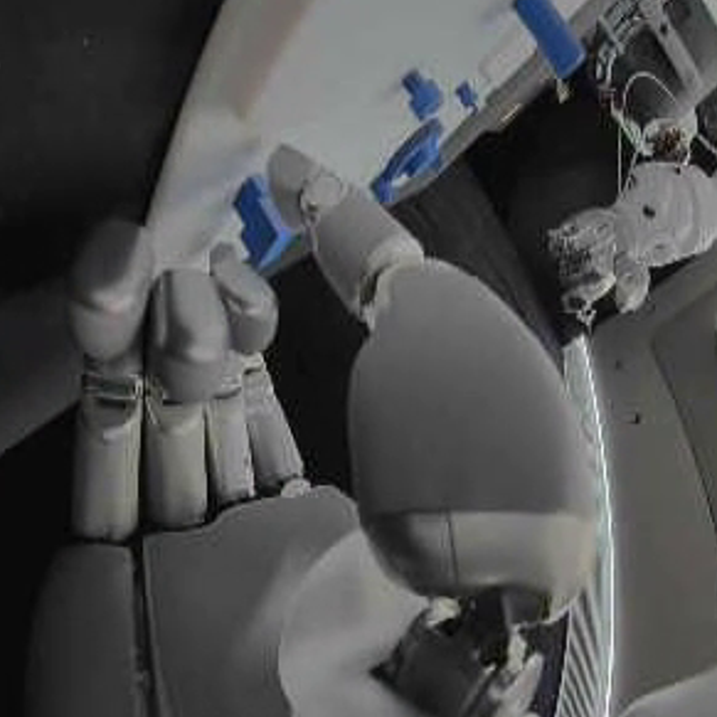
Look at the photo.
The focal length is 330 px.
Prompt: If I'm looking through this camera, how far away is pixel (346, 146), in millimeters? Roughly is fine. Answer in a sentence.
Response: Pixel (346, 146) sits 162 millimeters from the camera.

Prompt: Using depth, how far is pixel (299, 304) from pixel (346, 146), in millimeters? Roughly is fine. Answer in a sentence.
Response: The straight-line distance between pixel (299, 304) and pixel (346, 146) is 626 millimeters.

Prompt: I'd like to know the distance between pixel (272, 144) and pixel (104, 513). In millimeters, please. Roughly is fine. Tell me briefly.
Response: Straight-line distance, pixel (272, 144) to pixel (104, 513): 110 millimeters.

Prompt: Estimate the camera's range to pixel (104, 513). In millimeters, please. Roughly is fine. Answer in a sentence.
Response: The photo places pixel (104, 513) at a depth of 67 millimeters.

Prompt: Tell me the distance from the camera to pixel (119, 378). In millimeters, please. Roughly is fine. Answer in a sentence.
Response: In this image, the depth of pixel (119, 378) is roughly 69 millimeters.

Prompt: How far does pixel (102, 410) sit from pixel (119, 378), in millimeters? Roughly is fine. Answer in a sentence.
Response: The distance of pixel (119, 378) from pixel (102, 410) is about 8 millimeters.

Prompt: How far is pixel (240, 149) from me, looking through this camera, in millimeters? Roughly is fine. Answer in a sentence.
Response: The z-distance from the camera to pixel (240, 149) is 95 millimeters.

